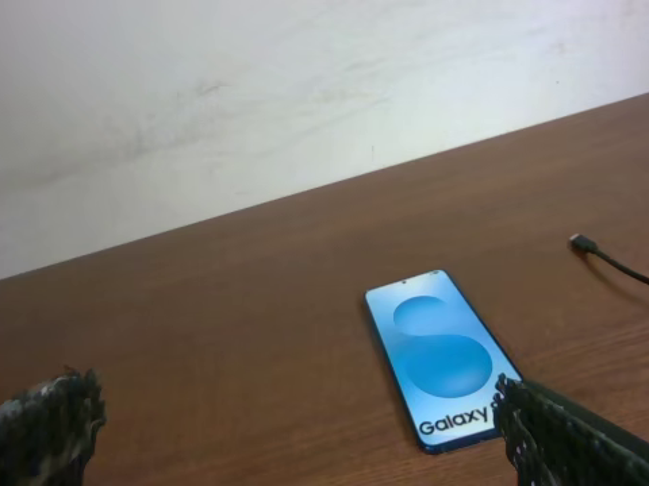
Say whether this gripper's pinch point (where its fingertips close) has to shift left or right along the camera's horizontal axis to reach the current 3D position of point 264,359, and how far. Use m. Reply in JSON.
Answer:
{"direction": "left", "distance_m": 0.044}

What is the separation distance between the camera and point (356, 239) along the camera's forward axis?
482mm

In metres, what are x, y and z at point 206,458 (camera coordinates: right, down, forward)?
(-0.079, 0.144, 0.289)

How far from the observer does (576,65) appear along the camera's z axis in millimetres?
596

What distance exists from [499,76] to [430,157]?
0.135 m

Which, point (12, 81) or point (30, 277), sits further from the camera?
point (30, 277)

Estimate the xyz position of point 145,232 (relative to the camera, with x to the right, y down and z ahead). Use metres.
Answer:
(-0.258, -0.015, 0.621)

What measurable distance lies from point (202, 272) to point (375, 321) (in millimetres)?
239

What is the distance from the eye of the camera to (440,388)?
28.6 centimetres

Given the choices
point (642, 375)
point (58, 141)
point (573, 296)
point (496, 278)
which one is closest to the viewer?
point (642, 375)

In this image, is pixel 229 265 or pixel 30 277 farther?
pixel 30 277

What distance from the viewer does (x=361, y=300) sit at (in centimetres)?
39.0

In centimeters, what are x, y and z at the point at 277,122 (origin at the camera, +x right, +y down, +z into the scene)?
(-6.1, -15.9, 57.4)

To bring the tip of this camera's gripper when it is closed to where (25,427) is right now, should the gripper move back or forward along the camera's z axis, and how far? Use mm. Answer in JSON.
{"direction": "back", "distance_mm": 21}

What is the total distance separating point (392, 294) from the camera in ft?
1.226

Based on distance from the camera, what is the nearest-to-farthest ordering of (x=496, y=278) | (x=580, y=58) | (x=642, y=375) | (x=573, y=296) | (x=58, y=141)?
(x=642, y=375) < (x=573, y=296) < (x=496, y=278) < (x=58, y=141) < (x=580, y=58)

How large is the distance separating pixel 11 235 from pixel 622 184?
0.754m

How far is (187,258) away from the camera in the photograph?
0.539 m

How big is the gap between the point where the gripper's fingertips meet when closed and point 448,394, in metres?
0.213

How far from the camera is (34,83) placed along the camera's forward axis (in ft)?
1.667

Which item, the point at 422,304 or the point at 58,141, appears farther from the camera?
the point at 58,141

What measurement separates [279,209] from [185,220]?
14.0 cm

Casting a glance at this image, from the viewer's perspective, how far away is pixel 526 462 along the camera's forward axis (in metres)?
0.086

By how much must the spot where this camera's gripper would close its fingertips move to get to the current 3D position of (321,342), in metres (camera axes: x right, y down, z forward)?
(0.002, 0.047, 0.264)

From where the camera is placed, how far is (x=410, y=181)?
57.0 cm

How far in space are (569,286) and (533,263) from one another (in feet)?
0.129
